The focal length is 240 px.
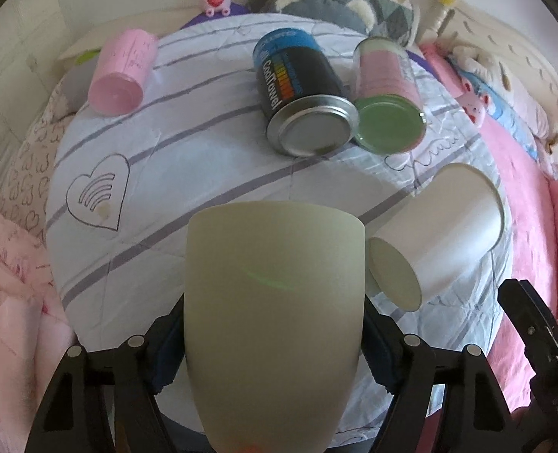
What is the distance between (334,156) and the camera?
7.14 inches

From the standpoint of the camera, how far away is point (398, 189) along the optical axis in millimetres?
179

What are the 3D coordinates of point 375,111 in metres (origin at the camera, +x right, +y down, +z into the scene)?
(0.073, -0.087, 0.152)

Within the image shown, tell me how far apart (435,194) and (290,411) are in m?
0.136

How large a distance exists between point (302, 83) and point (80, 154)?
0.197m

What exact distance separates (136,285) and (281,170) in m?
0.126

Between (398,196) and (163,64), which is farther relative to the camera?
(163,64)

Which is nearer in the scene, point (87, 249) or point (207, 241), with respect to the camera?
point (207, 241)

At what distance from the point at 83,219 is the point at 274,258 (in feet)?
0.517

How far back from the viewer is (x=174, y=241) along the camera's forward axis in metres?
0.137

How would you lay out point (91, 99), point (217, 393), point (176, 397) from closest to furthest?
point (217, 393) < point (176, 397) < point (91, 99)

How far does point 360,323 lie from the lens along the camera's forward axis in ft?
0.272

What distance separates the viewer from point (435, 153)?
0.204 meters

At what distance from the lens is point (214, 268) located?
0.240 feet

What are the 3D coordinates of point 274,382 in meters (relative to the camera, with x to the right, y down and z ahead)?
(-0.001, 0.050, 0.064)

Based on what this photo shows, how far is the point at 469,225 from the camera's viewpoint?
105 millimetres

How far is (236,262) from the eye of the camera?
0.071 m

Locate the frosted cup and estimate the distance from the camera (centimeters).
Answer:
(274, 324), 6.7 centimeters
